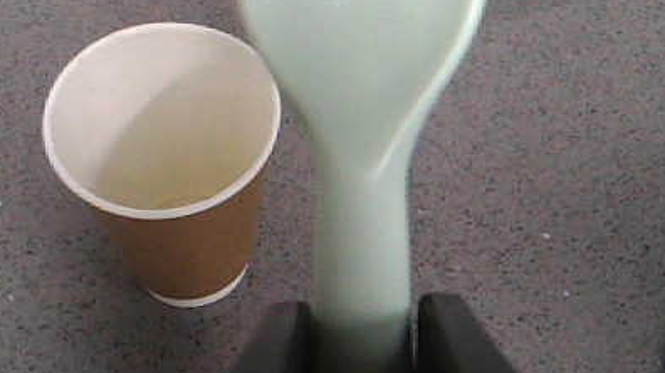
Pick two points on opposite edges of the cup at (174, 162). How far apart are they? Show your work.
True size ≈ 8.2 cm
Edges: (42, 137), (263, 180)
Size in pixels = √((263 − 42)² + (180 − 137)²) = 225 px
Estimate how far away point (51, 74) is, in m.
0.466
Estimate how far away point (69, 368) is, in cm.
38.2
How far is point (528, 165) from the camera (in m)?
0.468
